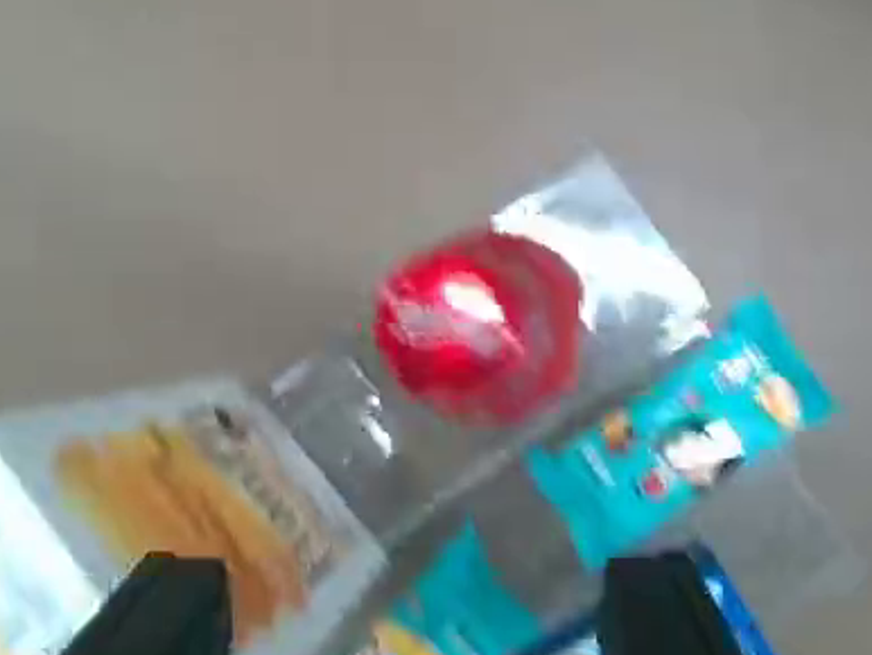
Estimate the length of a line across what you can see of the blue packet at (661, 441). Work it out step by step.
Actual span ≈ 11.8 cm
Edges: (558, 511), (796, 350)
Span in pixels = √((796 − 558)² + (511 − 350)²) = 287 px
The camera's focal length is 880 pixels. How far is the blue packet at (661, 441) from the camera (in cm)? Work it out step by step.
Depth = focal length × actual span / span in pixels = 880 × 11.8 / 287 = 36.2 cm
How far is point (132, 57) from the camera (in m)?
0.52
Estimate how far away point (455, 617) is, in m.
0.36
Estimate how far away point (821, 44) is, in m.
0.47
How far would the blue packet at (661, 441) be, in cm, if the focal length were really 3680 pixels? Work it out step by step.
Depth = focal length × actual span / span in pixels = 3680 × 11.8 / 287 = 151.3 cm
